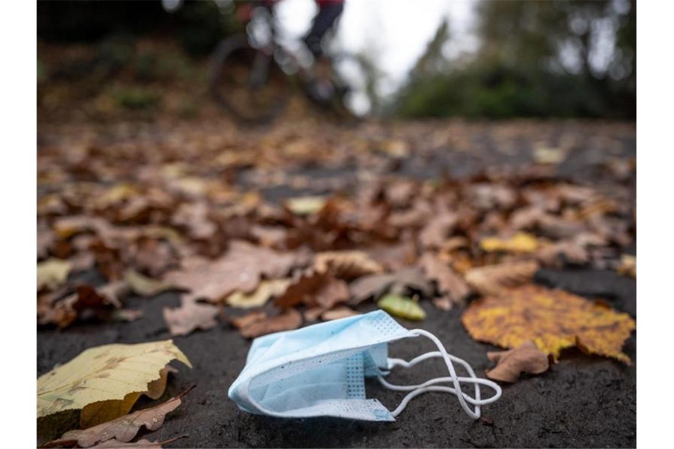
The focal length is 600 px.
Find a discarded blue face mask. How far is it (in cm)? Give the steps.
Pixel: (342, 371)
Endpoints: (239, 375), (497, 385)
Span in the image = √((497 - 239)² + (385 - 375)²) = 258 px
Actual span ≈ 16.1 cm
Distance = focal length · actual span / span in the image = 600 · 16.1 / 258 = 37.4 cm
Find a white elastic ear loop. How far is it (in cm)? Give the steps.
Pixel: (437, 380)
Endpoints: (389, 364), (499, 396)
Span in the image = √((499 - 389)² + (396 - 364)²) = 115 px
Actual span ≈ 7.3 cm
Distance = focal length · actual span / span in the image = 600 · 7.3 / 115 = 38.1 cm
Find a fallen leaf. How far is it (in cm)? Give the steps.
Pixel: (548, 322)
Endpoints: (463, 313), (631, 332)
Span in the image = √((631 - 463)² + (332 - 313)²) = 169 px
Actual span ≈ 13.1 cm
Distance = focal length · actual span / span in the image = 600 · 13.1 / 169 = 46.5 cm
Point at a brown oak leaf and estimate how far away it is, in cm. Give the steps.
Pixel: (232, 271)
Endpoints: (166, 280), (304, 256)
Span in the image = √((304 - 166)² + (280 - 256)²) = 140 px
Actual span ≈ 13.8 cm
Distance = focal length · actual span / span in the image = 600 · 13.8 / 140 = 59.1 cm
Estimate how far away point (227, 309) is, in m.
0.539
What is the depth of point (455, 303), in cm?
52.8
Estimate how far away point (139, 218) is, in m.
0.760
